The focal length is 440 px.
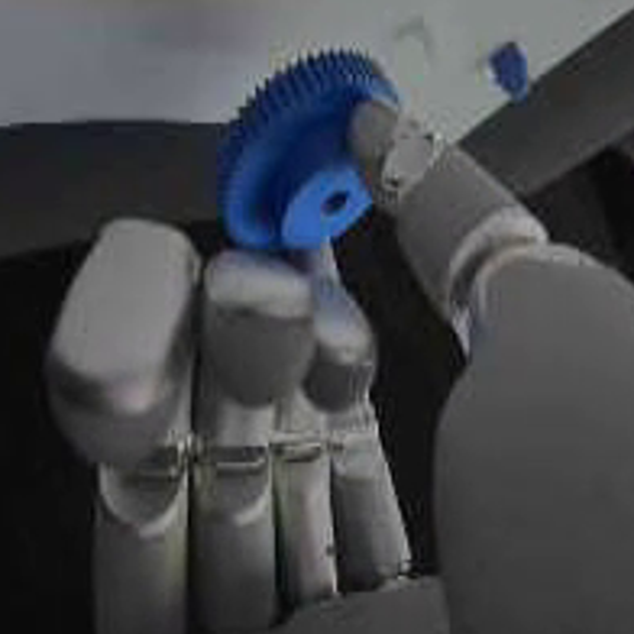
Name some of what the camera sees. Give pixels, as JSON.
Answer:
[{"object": "gear", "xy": [308, 156]}]

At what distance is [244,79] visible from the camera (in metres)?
0.17

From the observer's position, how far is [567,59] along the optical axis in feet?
0.88

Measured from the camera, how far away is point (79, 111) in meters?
0.15

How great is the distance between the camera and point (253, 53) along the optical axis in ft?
0.53

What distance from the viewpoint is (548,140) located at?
44.2 centimetres

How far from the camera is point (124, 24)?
0.12m

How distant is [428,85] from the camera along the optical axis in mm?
236

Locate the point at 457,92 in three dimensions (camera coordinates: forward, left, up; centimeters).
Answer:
(25.6, -8.7, 11.7)

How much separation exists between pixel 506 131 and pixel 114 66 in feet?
1.13

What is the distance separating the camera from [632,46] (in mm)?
270

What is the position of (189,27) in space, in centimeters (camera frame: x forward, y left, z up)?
(13.7, 4.7, 7.8)
